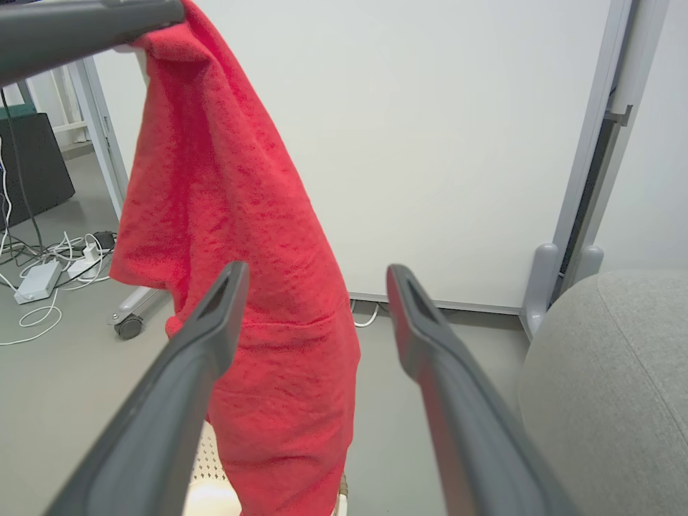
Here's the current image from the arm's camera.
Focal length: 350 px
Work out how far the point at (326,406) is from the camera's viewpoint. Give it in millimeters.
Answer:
roughly 196 millimeters
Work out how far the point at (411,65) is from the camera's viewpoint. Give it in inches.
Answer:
roughly 23.9 inches
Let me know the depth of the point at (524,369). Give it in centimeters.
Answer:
roughly 54.2 centimeters
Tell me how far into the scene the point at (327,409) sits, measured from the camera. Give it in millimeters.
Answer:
roughly 197 millimeters
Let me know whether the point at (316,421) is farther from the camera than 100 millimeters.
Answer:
yes
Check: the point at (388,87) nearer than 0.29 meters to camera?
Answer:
no
